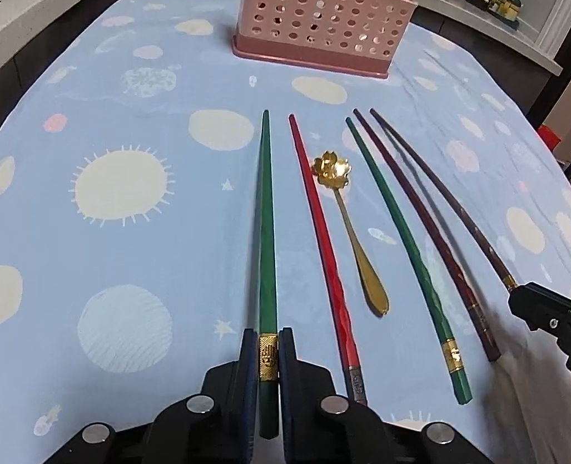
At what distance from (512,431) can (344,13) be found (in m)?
0.379

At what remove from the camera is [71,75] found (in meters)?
0.253

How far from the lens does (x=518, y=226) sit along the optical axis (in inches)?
10.34

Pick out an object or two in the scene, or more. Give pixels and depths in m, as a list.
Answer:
- green chopstick (266, 233): 0.182 m
- dark red chopstick (437, 237): 0.225 m
- pink perforated utensil holder (323, 24): 0.302 m
- gold flower spoon (351, 227): 0.214 m

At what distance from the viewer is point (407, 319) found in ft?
0.599

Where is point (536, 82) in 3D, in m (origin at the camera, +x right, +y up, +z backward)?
(0.874, 0.527, -0.867)

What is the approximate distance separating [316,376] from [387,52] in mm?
374

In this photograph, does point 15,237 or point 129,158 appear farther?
point 129,158

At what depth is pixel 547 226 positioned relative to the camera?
0.280 m

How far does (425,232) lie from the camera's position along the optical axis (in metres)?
0.227

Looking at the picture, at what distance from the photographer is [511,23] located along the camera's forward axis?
89.9 cm

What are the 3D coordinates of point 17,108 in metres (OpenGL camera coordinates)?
(-0.233, 0.114, -0.218)

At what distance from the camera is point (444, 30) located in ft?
2.481

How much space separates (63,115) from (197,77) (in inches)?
4.86

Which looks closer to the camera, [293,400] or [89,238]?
[293,400]

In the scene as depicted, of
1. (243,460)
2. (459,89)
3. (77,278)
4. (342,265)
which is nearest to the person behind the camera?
(243,460)

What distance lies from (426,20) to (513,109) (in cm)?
45.6

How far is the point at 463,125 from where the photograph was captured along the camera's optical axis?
0.346 meters
